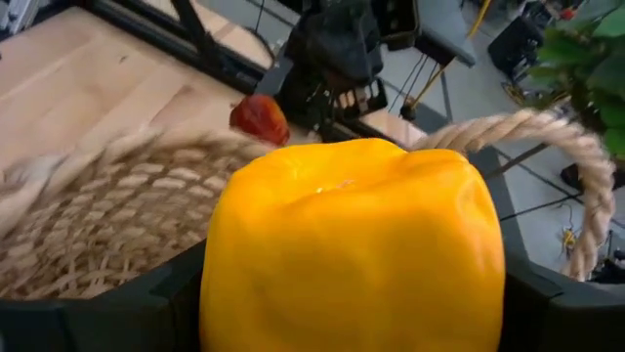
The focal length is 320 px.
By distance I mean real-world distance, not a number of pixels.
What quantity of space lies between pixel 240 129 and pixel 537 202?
3.08 m

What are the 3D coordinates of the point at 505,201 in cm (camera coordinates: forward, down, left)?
(246.2, 18.9, -154.4)

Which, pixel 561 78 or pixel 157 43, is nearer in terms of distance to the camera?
pixel 561 78

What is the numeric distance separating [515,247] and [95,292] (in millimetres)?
2524

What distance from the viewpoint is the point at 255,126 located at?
429 mm

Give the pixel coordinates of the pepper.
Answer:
(352, 244)

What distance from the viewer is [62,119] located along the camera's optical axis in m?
0.37

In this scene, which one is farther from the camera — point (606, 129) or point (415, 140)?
point (415, 140)

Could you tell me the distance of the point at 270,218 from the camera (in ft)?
0.21

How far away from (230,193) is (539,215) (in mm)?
3196

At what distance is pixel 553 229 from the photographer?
256.5 cm

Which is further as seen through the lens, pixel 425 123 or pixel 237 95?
pixel 425 123

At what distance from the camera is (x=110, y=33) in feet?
1.55

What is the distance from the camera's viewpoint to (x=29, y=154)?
1.082ft

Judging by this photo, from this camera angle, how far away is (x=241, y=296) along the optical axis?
0.06 metres

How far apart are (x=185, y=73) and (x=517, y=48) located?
500.5cm

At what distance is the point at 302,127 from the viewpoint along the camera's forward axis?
21.33 inches

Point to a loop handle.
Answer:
[566, 147]

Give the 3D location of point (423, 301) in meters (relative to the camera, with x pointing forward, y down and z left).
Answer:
(0.060, 0.024, -0.022)
